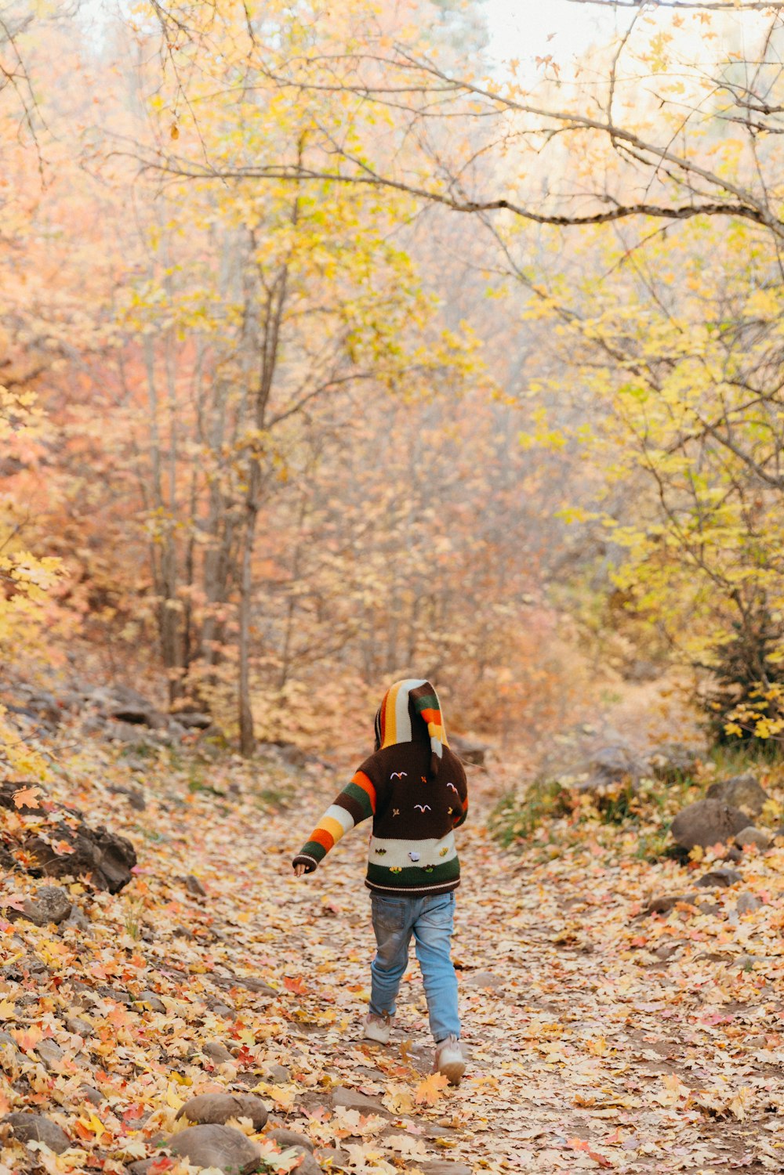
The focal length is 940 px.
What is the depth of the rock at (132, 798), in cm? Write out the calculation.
Opposite edges: (109, 784), (145, 810)
Actual span ~ 41.4 cm
Span in the image = sqrt((145 - 109)**2 + (810 - 784)**2) = 44 px
Depth = focal length * actual span / span in the image = 940 * 41.4 / 44 = 884.5 cm
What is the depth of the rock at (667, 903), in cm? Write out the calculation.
Opposite edges: (644, 910), (696, 894)
Actual span ~ 40.8 cm
Span in the image = sqrt((696 - 644)**2 + (910 - 894)**2) = 54 px
Depth = focal length * actual span / span in the image = 940 * 40.8 / 54 = 710.2 cm
